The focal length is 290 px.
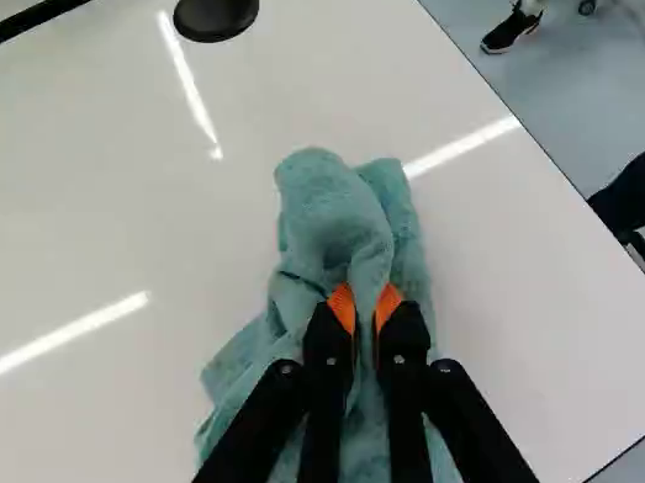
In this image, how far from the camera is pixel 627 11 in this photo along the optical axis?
1.147 m

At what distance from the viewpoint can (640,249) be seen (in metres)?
0.749

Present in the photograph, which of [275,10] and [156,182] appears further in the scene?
[275,10]

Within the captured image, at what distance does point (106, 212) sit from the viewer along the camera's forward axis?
10.47 inches

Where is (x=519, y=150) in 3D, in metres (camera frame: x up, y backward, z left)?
(0.078, -0.231, -0.168)

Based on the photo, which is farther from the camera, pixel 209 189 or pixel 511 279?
pixel 209 189

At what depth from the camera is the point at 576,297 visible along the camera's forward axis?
0.192 meters

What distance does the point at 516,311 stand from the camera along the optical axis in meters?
0.196

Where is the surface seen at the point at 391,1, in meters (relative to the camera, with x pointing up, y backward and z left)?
(0.249, -0.296, -0.071)

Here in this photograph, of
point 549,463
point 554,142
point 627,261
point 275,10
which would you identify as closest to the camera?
point 549,463

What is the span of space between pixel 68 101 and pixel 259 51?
0.187 m

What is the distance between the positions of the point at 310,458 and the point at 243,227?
0.182 m

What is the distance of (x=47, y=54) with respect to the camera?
1.093 feet

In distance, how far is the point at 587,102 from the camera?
3.451 ft

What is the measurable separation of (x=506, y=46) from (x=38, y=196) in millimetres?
1560

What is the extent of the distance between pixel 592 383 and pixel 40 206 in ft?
1.475

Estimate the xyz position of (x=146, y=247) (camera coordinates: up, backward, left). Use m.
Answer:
(-0.004, -0.251, 0.136)

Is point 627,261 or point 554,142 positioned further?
point 554,142

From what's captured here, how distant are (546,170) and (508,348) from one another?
0.492 feet

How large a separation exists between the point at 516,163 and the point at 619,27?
1742mm

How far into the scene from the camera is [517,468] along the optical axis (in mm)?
79

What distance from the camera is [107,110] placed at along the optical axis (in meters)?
0.299

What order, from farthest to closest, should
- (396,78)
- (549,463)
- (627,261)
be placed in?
1. (396,78)
2. (627,261)
3. (549,463)
